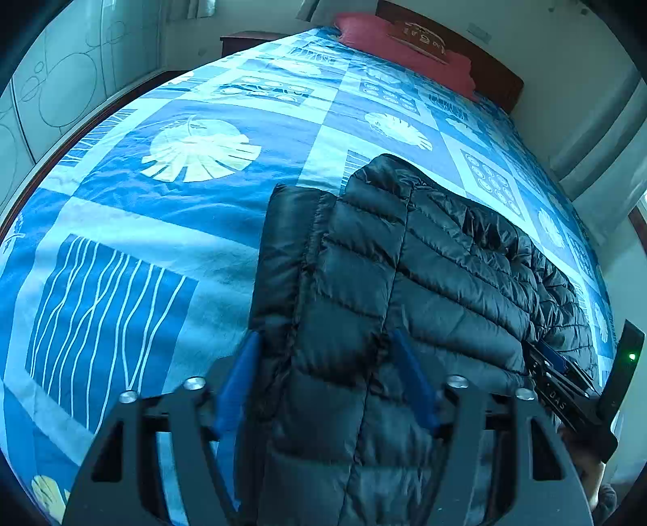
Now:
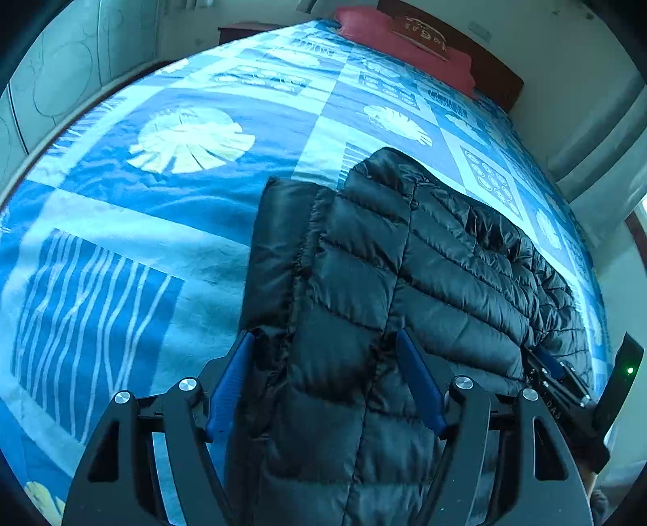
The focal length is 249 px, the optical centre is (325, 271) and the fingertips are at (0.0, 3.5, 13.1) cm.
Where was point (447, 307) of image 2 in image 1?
[443, 299]
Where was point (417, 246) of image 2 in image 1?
[413, 244]
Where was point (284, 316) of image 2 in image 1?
[290, 306]
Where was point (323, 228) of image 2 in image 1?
[326, 228]
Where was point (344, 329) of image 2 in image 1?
[346, 318]
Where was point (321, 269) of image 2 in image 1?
[323, 264]
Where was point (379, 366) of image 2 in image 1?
[380, 352]
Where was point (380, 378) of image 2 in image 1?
[381, 364]
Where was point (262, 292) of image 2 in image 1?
[270, 286]
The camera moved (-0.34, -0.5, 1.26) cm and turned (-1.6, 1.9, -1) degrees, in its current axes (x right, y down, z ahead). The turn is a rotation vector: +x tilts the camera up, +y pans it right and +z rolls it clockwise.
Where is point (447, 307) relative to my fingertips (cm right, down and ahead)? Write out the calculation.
Same point in image 1: (443, 299)
Lens distortion: small
Corrected for the turn = (443, 299) rotated by (1.6, -1.9, 1) degrees = (432, 294)
Shift in x = 432 - 447 = -15 px
Pixels from centre = 432 - 325 = 107 px
Depth = (focal length * move right - pixels from centre * move ahead) / shift = (249 * (-0.34) - 107 * 1.26) / (-15) = (-84.66 - 134.82) / (-15) = -219.48 / (-15) = 14.6 cm
Right of the camera: about 7.9 cm
Down from the camera: about 2.4 cm
From the fingertips = (right, down, depth) - fingertips = (7.9, 2.4, 14.6) - (0.0, 3.5, 13.1) = (7.9, -1.1, 1.5) cm
Would closing now pinch that exact spot? no
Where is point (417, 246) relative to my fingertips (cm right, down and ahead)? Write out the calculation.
Same point in image 1: (413, 244)
Lens distortion: small
Corrected for the turn = (413, 244) rotated by (1.6, -1.9, 1) degrees = (405, 239)
Shift in x = 405 - 417 = -12 px
Pixels from centre = 405 - 325 = 80 px
Depth = (focal length * move right - pixels from centre * move ahead) / shift = (249 * (-0.34) - 80 * 1.26) / (-12) = (-84.66 - 100.8) / (-12) = -185.46 / (-12) = 15.5 cm
Right of the camera: about 6.1 cm
Down from the camera: about -1.6 cm
From the fingertips = (right, down, depth) - fingertips = (6.1, -1.6, 15.5) - (0.0, 3.5, 13.1) = (6.1, -5.1, 2.4) cm
Would closing now pinch that exact spot? no
